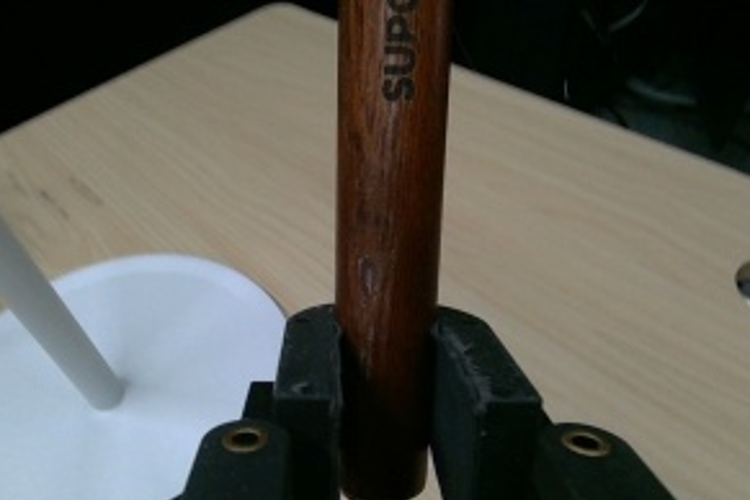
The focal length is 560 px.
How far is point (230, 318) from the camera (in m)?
0.325
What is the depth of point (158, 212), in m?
0.410
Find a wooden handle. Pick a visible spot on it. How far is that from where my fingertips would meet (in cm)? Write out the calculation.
Where the fingertips would meet: pixel (370, 352), depth ≈ 11.2 cm
Wooden handle: pixel (393, 32), depth ≈ 7.9 cm
Ahead = object depth - fingertip depth = 7.9 - 11.2 = -3.3 cm
Right of the fingertips ≈ 0.1 cm
Down from the fingertips ≈ -4.8 cm
Distance = sqrt(ahead^2 + right^2 + down^2) = sqrt((-3.3)^2 + 0.1^2 + (-4.8)^2) = 5.8 cm
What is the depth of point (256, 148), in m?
0.447
